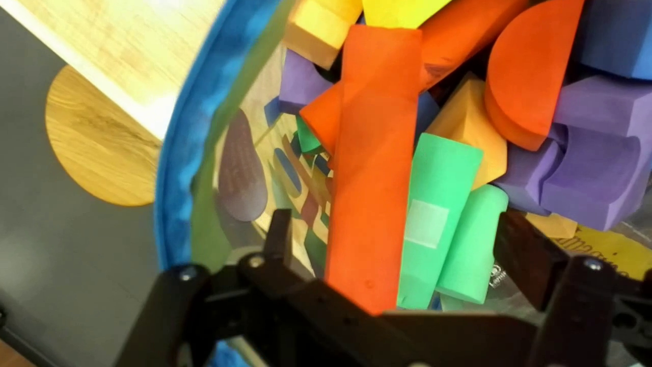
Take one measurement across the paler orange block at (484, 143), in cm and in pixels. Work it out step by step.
Physical span ≈ 6.3 cm
Edge pixels: (449, 98), (506, 171)
Span in pixels = √((506 - 449)² + (171 - 98)²) = 93 px
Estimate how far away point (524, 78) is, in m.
0.21
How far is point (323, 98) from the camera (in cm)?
23.1
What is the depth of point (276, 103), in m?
0.27
